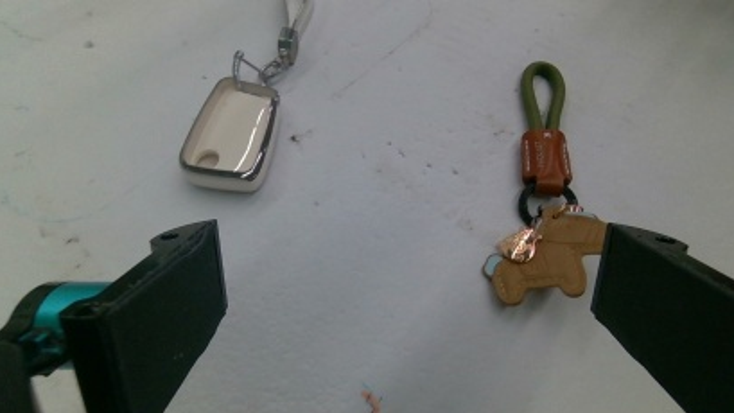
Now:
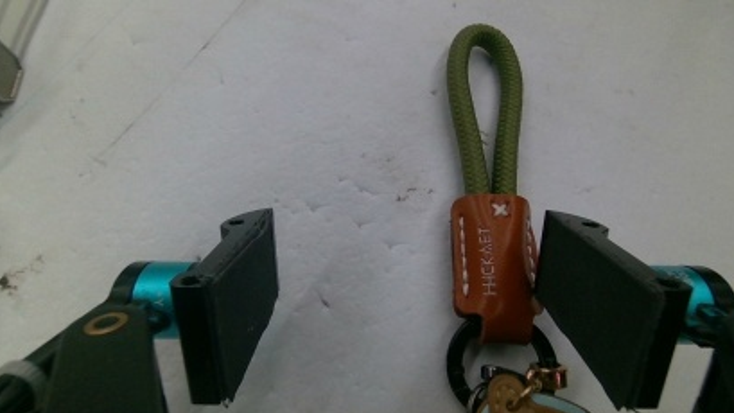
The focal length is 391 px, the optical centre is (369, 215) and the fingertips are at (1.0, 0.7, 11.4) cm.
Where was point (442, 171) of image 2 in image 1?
[517, 125]
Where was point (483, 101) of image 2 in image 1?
[542, 98]
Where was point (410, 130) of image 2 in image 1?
[502, 105]
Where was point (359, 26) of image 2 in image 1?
[474, 54]
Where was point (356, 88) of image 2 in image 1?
[472, 82]
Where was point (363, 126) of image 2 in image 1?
[476, 100]
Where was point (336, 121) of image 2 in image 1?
[462, 95]
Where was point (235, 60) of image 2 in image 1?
[407, 61]
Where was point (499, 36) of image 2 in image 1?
[552, 68]
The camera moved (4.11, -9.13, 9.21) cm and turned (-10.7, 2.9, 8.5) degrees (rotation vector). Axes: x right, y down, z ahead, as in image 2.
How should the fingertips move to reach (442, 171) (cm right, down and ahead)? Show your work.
Match in image 1: (517, 125)
Lens distortion: small
Corrected for the turn = (517, 125) rotated by (10.7, -2.9, -8.5) degrees = (483, 25)
Disparity in y = 25 - 171 = -146 px
Pixels from centre = 25 - 215 = -190 px
Depth = (focal length * move down - pixels from centre * move ahead) / disparity = (391 * (-9.13) - (-190) * 9.21) / (-146) = (-3569.83 - (-1749.9)) / (-146) = -1819.93 / (-146) = 12.5 cm
Right of the camera = (x - centre x) * depth / focal length = (442 - 369) * 12.5 / 391 = 2.3 cm
Down from the camera = (y - centre y) * depth / focal length = (171 - 215) * 12.5 / 391 = -1.4 cm
Offset = (right, down, depth) - fingertips = (2.3, -1.4, 12.5) - (1.0, 0.7, 11.4) = (1.3, -2.1, 1.1) cm
Would the fingertips close on that exact spot? no
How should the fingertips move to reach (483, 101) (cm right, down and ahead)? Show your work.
Match in image 1: (542, 98)
Lens distortion: small
Corrected for the turn = (542, 98) rotated by (10.7, -2.9, -8.5) degrees = (506, -9)
Disparity in y = -9 - 101 = -110 px
Pixels from centre = -9 - 215 = -224 px
Depth = (focal length * move down - pixels from centre * move ahead) / disparity = (391 * (-9.13) - (-224) * 9.21) / (-110) = (-3569.83 - (-2063.04)) / (-110) = -1506.79 / (-110) = 13.7 cm
Right of the camera = (x - centre x) * depth / focal length = (483 - 369) * 13.7 / 391 = 4.0 cm
Down from the camera = (y - centre y) * depth / focal length = (101 - 215) * 13.7 / 391 = -4.0 cm
Offset = (right, down, depth) - fingertips = (4.0, -4.0, 13.7) - (1.0, 0.7, 11.4) = (3.0, -4.7, 2.3) cm
Would the fingertips close on that exact spot? no
